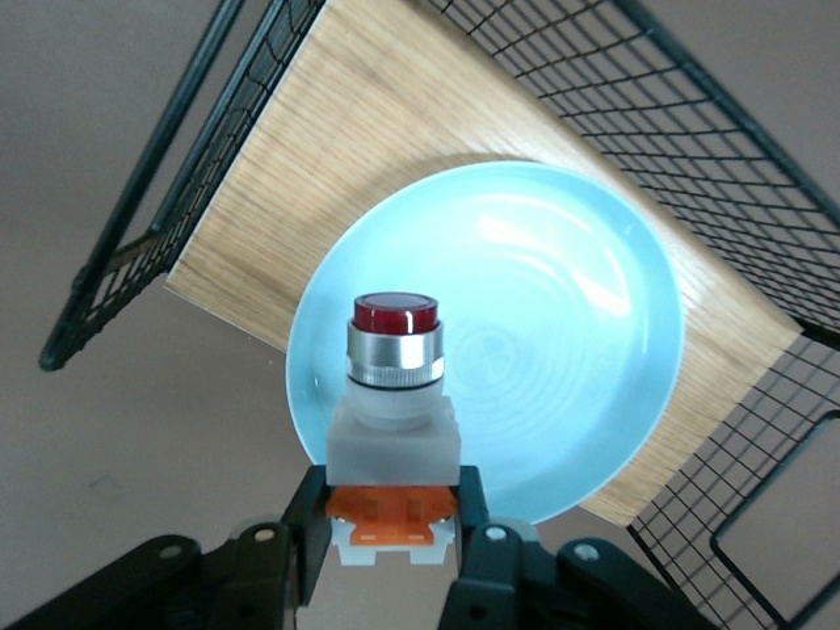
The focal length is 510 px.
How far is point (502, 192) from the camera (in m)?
0.208
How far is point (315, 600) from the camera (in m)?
0.485
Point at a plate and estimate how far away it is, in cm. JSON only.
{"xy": [549, 276], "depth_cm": 23.1}
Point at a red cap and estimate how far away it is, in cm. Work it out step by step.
Location: (383, 314)
Edge pixels: (355, 313), (436, 313)
Size in the image = 436 − 355 = 81 px
Physical size ≈ 2.3 cm
Depth = focal length × physical size / size in the image = 510 × 2.3 / 81 = 14.5 cm
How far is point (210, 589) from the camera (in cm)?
10.5
